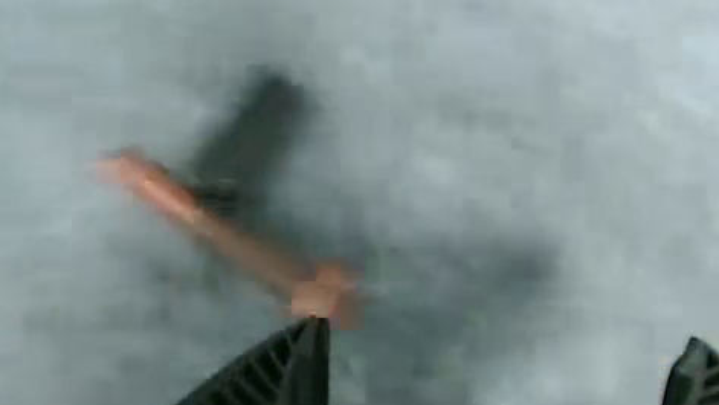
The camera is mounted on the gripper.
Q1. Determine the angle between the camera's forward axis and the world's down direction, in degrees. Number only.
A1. 24

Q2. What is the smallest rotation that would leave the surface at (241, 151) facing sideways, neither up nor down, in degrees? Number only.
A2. 85

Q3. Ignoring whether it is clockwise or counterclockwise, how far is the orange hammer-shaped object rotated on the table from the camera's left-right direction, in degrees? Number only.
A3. 38

